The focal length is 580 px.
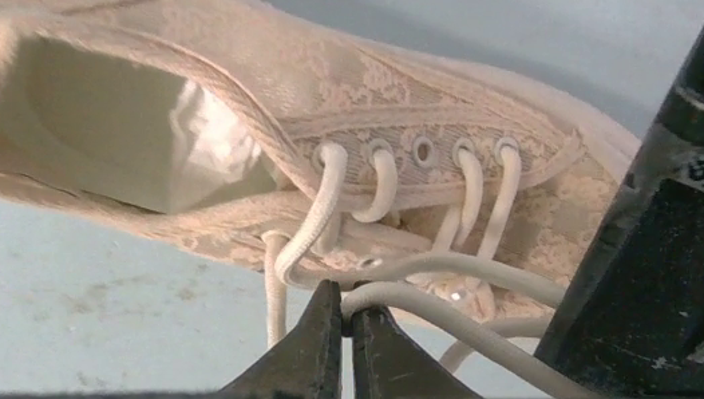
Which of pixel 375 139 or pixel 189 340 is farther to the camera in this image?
pixel 189 340

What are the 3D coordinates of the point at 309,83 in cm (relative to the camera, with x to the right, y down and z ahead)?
(-1.0, -2.9, 14.4)

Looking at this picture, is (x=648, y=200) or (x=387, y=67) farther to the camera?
(x=387, y=67)

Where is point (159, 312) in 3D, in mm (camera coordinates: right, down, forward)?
(-78, 46, 232)

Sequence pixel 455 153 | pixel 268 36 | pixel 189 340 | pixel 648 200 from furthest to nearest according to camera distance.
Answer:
pixel 189 340 → pixel 455 153 → pixel 268 36 → pixel 648 200

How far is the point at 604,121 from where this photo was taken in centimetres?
20.1

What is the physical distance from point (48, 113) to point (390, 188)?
87mm

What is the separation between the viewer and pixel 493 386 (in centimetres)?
27.0

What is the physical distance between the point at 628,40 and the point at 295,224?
16.0cm

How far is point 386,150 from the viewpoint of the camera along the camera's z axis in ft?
0.489

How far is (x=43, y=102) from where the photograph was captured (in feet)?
0.460

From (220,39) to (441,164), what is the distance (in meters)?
0.068

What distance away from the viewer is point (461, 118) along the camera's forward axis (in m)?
0.167

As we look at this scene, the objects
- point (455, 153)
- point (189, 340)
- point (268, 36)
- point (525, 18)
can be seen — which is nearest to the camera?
point (268, 36)

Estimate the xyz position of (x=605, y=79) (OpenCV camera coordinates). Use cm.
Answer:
(10.0, -4.7, 23.0)

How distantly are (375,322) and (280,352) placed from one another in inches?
0.84

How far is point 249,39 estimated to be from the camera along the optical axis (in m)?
0.143

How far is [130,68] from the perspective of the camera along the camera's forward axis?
14.8 centimetres

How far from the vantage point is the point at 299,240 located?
14.5cm

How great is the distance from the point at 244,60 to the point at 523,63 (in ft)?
0.411

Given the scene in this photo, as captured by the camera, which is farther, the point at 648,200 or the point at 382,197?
the point at 382,197

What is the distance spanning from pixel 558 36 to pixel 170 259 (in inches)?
6.80

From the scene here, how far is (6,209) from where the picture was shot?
0.690 feet
